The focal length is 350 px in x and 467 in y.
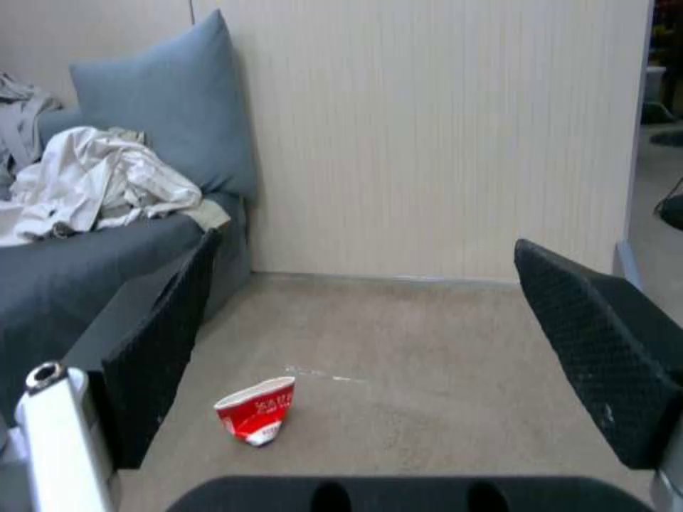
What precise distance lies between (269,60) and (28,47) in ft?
3.800

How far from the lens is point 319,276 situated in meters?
1.268

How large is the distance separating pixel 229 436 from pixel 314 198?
2.158ft

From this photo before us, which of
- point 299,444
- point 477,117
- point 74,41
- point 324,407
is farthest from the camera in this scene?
point 74,41

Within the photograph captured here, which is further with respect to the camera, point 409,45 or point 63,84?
point 63,84

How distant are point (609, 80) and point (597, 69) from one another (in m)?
0.036

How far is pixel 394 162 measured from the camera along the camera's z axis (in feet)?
3.537

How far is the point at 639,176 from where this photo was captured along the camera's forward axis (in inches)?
66.44

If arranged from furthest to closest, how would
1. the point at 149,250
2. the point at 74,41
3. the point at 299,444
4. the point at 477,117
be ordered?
the point at 74,41 > the point at 477,117 > the point at 149,250 > the point at 299,444

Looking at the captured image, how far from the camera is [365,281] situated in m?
1.203

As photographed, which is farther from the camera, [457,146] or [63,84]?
[63,84]

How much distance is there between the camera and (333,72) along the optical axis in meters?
1.068

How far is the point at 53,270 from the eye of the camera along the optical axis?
74.8 centimetres

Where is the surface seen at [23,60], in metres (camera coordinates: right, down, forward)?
(-1.368, -0.636, 1.488)

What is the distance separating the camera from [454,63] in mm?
954

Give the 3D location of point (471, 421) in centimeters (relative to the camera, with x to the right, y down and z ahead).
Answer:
(25.1, 23.9, 66.8)

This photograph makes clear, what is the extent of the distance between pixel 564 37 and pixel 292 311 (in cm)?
93.0

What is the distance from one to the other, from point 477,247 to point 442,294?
0.151 m

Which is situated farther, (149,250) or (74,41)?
(74,41)

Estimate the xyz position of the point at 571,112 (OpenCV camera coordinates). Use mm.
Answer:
(599, -283, 895)

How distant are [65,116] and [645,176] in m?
2.583

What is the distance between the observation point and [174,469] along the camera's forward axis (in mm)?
683

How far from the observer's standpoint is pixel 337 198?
3.841ft
